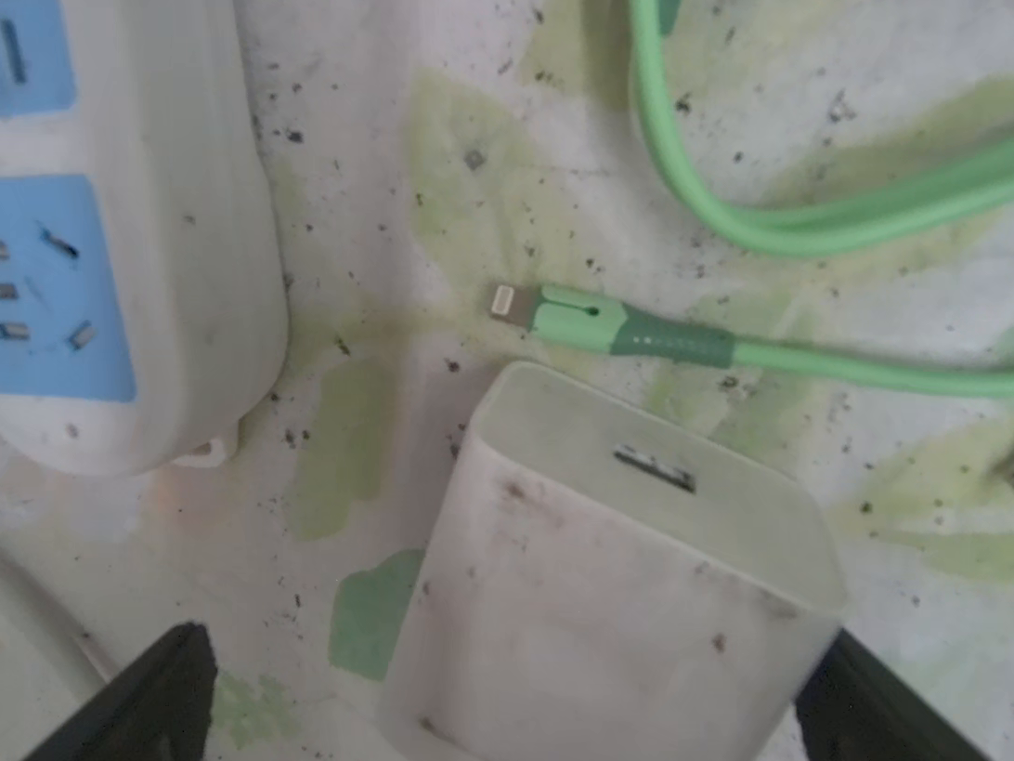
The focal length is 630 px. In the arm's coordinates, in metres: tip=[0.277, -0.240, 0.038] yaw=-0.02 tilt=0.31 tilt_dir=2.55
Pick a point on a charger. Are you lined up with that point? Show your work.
Charger: at (601, 610)
Going straight down, the gripper lands at: (511, 663)
Error right in the picture ≈ 0.014 m
Error up in the picture ≈ 0.016 m
Picture right, in the arm's axes = (cos(yaw), sin(yaw)) = (cos(-0.02), sin(-0.02)) = (1.000, -0.020)
Picture up, in the arm's axes = (-sin(yaw), cos(yaw)) = (0.020, 1.000)
Move = error right × picture right + error up × picture up = 0.014 × (1.000, -0.020) + 0.016 × (0.020, 1.000) = (0.014, 0.016) m
New position = tip + move = (0.277, -0.240) + (0.014, 0.016) = (0.291, -0.224) m
Length of the move = √(0.014² + 0.016²) = 0.021 m
Lined up (within 0.02 m)? 0.021 ≥ 0.02, so no
